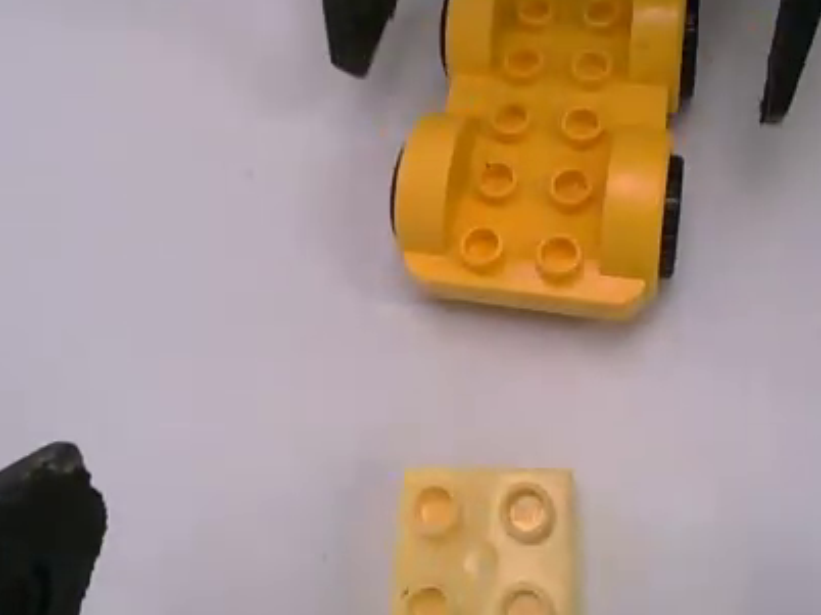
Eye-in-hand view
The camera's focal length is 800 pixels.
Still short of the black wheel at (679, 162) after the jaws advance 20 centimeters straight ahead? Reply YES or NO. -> NO
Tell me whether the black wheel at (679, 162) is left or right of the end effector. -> The answer is right.
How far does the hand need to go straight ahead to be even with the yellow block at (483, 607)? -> Around 0.8 inches to go.
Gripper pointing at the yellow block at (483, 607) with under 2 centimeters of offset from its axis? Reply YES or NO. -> NO
